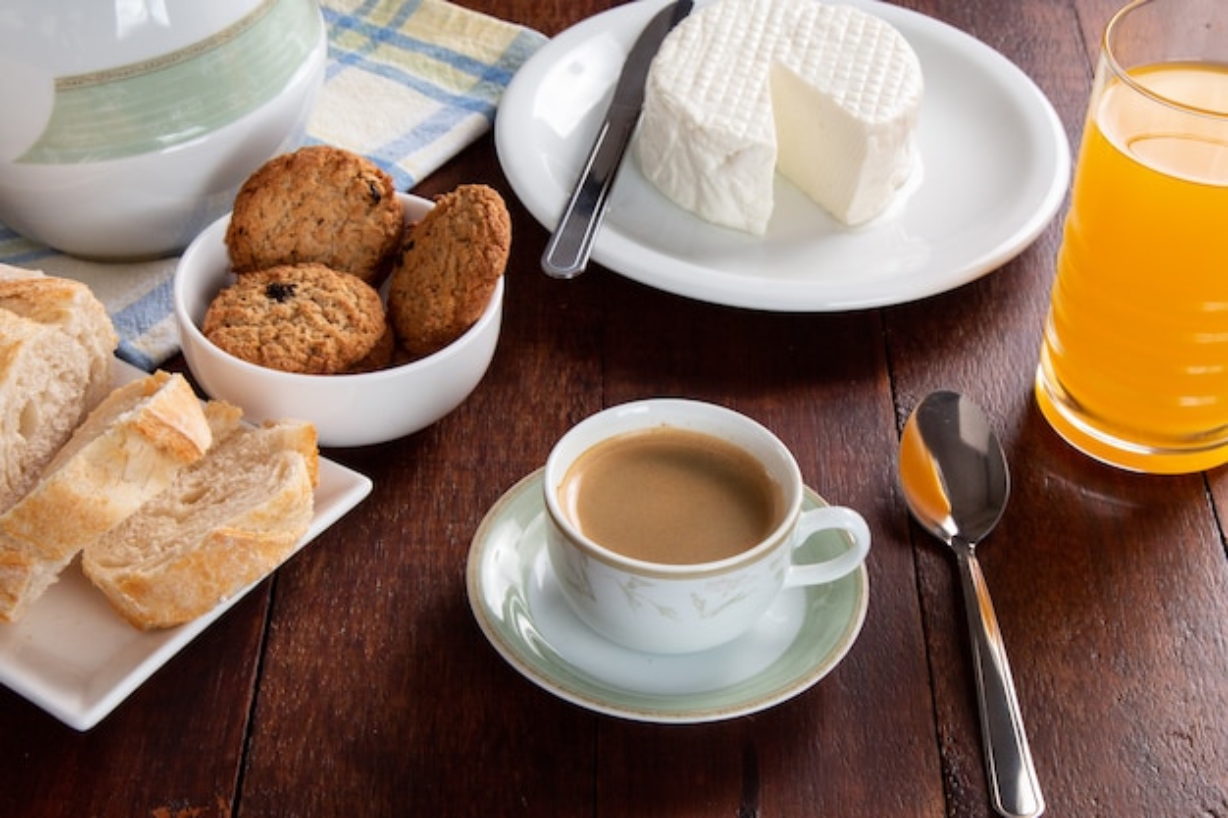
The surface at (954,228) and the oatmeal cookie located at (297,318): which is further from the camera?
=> the surface at (954,228)
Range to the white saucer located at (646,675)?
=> about 70.7 cm
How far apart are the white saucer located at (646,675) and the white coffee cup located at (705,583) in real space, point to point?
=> about 4.4 cm
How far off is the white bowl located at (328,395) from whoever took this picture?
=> about 77.6 cm
